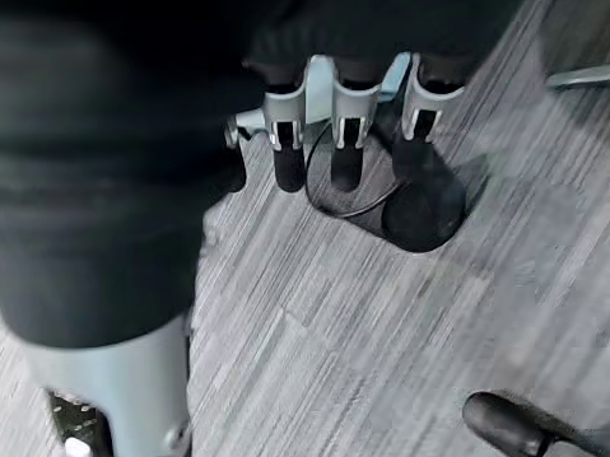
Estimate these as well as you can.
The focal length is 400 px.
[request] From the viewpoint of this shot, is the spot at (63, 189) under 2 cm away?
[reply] No
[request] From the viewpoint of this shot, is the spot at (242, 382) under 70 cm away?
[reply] No
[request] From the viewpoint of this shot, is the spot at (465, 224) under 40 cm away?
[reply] No
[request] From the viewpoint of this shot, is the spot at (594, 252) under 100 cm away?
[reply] Yes
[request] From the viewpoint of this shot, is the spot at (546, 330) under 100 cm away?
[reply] Yes
